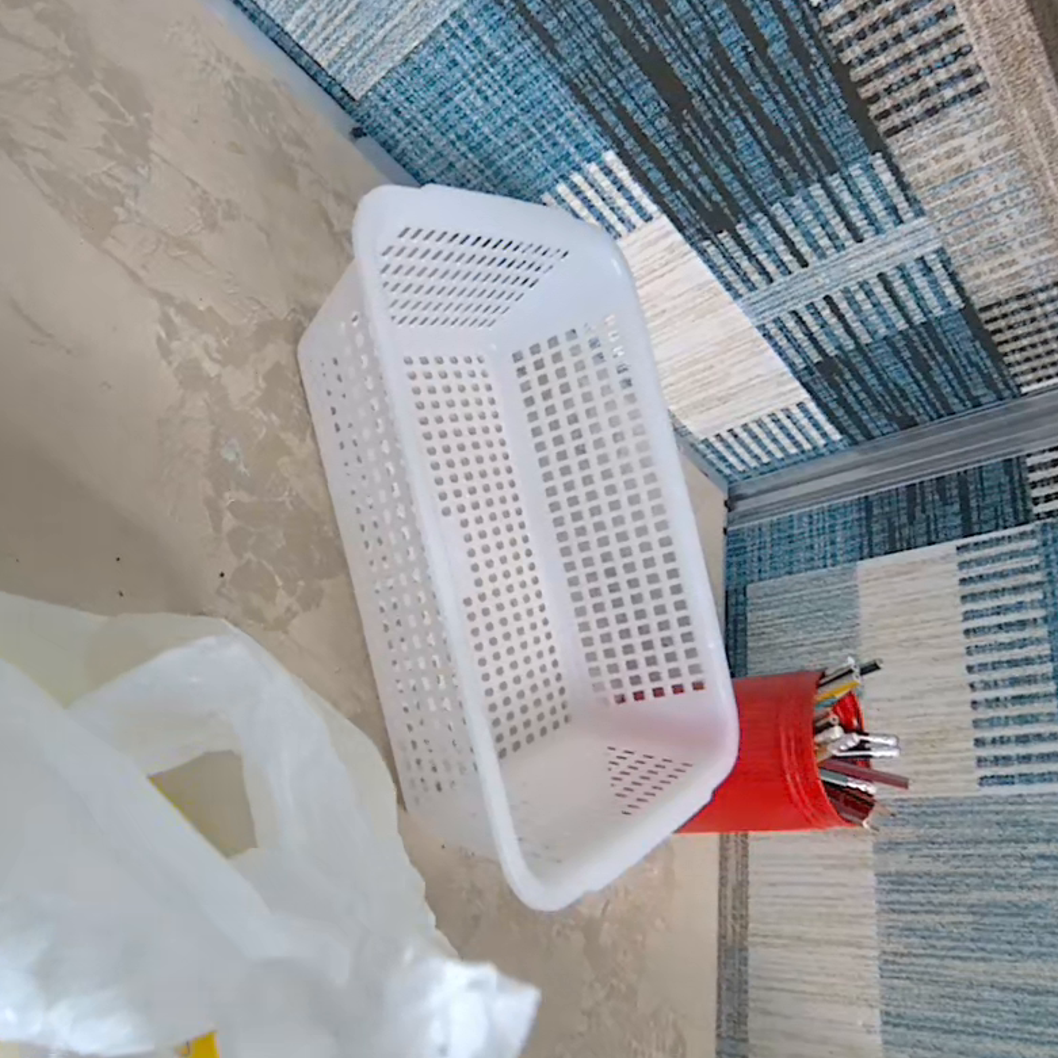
What is the length of the white perforated basket at x=480, y=369 at its widest or tallest, whichever is longer?
36.0 cm
What's the z-distance of the white perforated basket at x=480, y=369 from the camera?
66.2 cm
